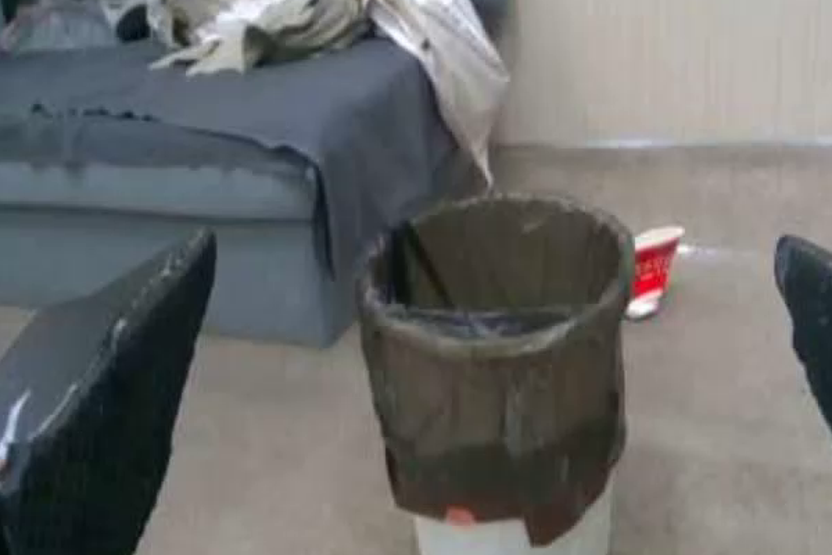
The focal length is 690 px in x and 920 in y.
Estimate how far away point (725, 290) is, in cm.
103.2
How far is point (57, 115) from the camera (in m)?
1.113
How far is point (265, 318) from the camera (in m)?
1.076
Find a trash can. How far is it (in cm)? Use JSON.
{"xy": [462, 371], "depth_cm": 52.1}
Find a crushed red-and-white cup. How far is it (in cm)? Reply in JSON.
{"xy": [656, 246], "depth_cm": 99.9}
